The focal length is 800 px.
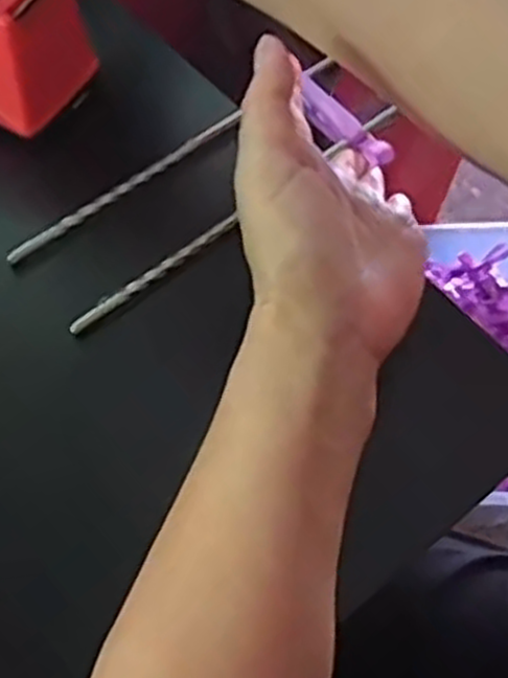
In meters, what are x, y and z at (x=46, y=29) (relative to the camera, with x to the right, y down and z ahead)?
(-0.099, -0.145, 0.388)

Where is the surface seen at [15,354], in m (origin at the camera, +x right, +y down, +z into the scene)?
(-0.169, 0.011, 0.558)

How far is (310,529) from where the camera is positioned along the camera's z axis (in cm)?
27.1

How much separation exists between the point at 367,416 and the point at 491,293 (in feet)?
1.94

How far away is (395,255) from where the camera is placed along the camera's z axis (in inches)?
12.80

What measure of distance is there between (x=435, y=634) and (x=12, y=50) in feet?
1.22

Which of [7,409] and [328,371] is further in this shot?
[7,409]

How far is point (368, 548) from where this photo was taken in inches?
17.14

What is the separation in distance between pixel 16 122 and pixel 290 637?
283 millimetres

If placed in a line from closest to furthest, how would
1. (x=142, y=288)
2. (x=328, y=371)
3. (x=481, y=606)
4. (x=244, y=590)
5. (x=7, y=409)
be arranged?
(x=244, y=590)
(x=328, y=371)
(x=142, y=288)
(x=481, y=606)
(x=7, y=409)

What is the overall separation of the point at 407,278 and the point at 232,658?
16.2 cm

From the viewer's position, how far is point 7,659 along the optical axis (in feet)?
1.83

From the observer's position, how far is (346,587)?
0.44 metres

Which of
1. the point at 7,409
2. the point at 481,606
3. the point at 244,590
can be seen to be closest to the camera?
the point at 244,590

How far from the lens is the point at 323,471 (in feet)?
0.92

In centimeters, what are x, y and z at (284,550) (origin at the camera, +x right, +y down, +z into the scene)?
(1.0, 7.0, 26.2)

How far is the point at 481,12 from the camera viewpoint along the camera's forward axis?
1.011 feet

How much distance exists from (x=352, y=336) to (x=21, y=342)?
1.073 ft

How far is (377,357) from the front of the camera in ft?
1.01

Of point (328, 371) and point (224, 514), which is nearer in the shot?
point (224, 514)

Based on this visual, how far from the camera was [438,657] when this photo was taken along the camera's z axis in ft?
1.45

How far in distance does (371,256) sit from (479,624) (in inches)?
10.16

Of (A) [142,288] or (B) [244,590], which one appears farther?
(A) [142,288]
